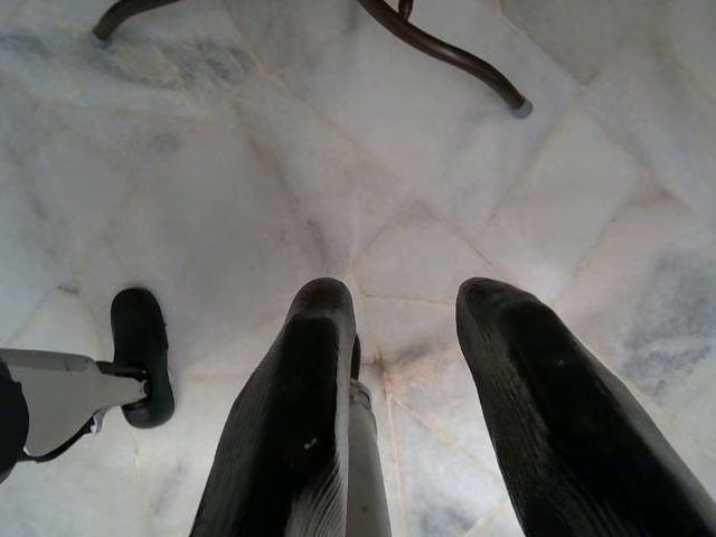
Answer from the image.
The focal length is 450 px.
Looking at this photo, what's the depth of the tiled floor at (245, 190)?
about 26.3 inches
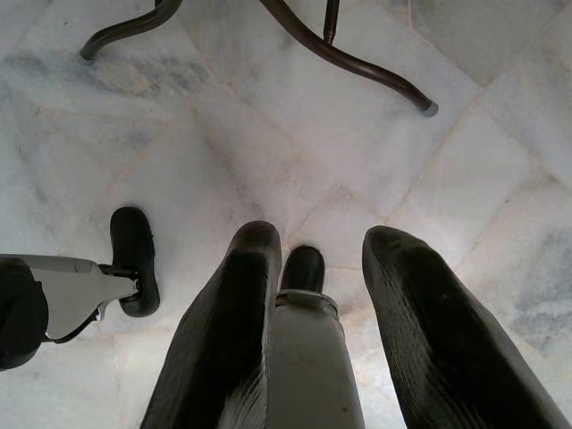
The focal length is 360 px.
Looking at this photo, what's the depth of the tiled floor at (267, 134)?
about 26.0 inches
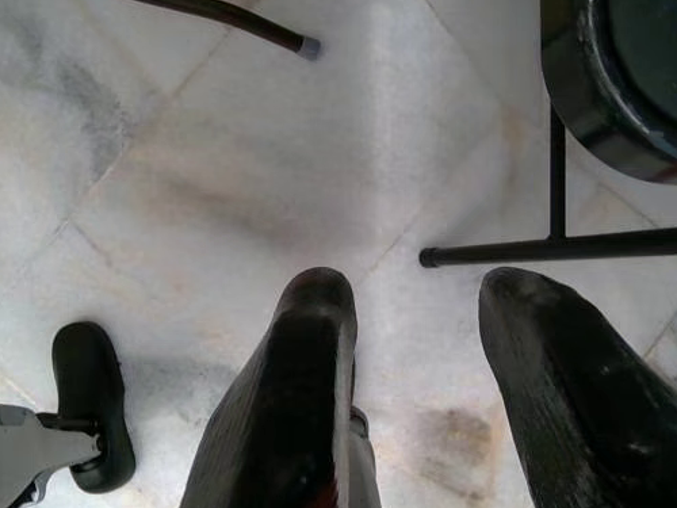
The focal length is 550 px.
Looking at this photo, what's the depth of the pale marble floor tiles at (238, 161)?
about 26.4 inches
